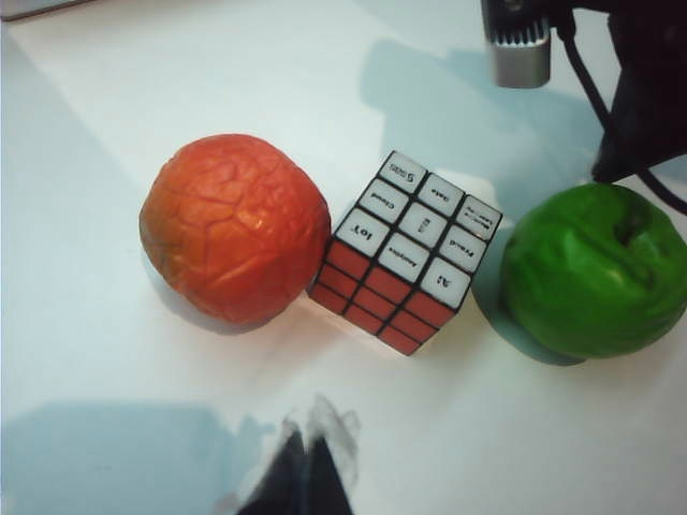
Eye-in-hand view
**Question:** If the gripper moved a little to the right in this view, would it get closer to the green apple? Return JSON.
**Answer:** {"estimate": "yes"}

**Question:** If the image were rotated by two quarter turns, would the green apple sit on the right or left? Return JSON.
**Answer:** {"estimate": "left"}

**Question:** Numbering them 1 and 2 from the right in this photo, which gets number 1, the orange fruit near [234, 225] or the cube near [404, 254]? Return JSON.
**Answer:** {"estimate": "the cube"}

